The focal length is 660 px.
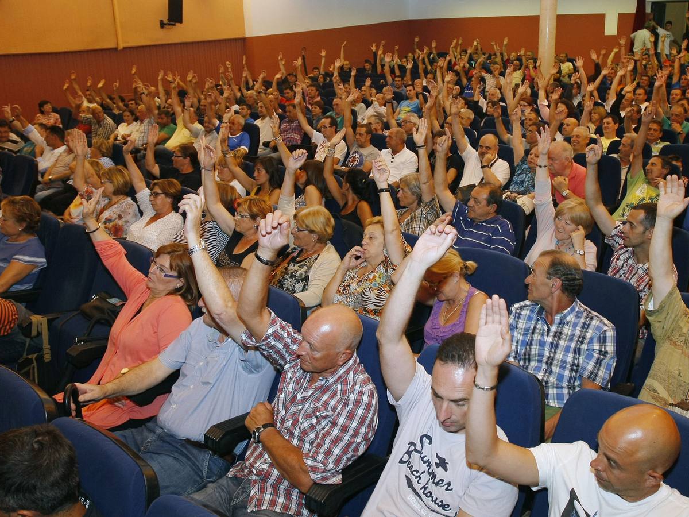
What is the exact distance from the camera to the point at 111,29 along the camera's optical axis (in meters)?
13.6

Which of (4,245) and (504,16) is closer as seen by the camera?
(4,245)

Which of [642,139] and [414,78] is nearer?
[642,139]

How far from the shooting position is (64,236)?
4189 millimetres

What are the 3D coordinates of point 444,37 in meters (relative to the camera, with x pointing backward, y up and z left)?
(-21.49, 7.24, -3.29)

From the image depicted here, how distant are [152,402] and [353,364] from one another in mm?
1047

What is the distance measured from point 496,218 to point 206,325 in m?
2.18

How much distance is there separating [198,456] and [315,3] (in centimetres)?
1739

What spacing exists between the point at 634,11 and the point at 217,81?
11123mm

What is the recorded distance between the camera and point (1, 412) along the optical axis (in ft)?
7.53

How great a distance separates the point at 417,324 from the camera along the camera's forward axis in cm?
356

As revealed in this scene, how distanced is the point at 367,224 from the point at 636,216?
142 cm

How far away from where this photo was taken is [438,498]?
1997 mm

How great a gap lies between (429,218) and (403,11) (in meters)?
19.2

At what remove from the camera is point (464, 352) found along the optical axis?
1.92 m

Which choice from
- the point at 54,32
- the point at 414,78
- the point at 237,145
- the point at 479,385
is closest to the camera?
the point at 479,385

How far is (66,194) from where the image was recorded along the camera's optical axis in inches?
250

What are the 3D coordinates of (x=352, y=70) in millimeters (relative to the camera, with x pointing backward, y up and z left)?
(-11878, 3380, -146)

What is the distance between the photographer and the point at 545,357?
2708mm

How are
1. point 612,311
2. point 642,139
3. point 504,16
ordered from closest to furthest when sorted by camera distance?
1. point 612,311
2. point 642,139
3. point 504,16

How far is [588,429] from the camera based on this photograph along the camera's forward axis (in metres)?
2.04

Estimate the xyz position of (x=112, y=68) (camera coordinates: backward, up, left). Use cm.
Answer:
(-1379, 388, 474)

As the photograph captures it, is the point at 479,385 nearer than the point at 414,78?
Yes
